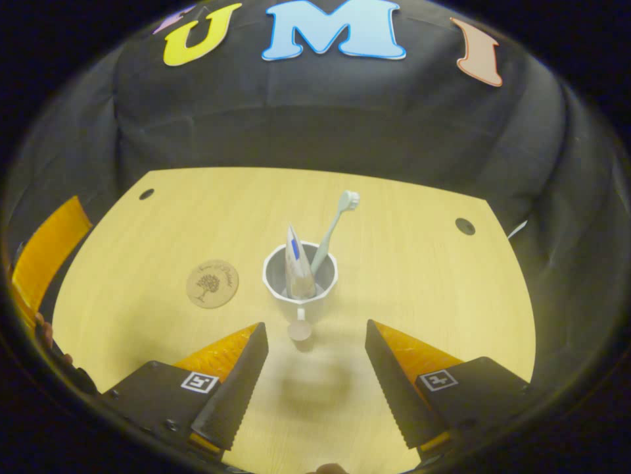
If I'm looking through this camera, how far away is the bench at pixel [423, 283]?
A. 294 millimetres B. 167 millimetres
A.
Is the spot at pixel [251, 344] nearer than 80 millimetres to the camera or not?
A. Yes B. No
B.
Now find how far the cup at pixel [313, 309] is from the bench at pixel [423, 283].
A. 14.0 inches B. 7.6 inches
B.
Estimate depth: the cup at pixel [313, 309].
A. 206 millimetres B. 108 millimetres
A.
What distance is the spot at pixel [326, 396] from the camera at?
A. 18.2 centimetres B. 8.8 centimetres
A.
